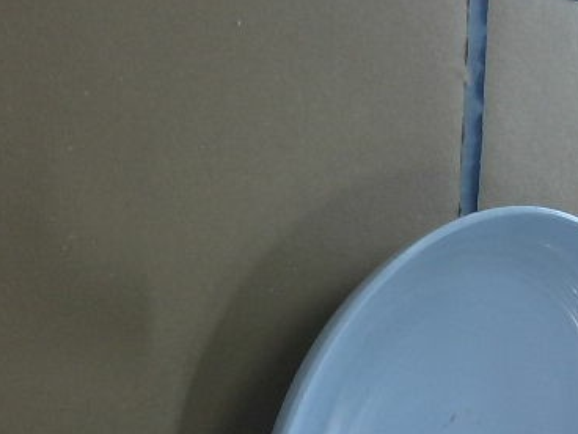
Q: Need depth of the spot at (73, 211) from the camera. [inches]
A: The camera is 7.6 inches from the spot at (73, 211).
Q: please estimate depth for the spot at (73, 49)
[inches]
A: Maybe 7.5 inches.
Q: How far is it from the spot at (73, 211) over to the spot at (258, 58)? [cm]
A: Best guess: 7.1 centimetres.
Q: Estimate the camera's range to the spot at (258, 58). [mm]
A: Maybe 218 millimetres.
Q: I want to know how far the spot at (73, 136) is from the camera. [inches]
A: Its depth is about 7.5 inches.
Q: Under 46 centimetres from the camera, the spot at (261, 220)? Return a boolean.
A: true
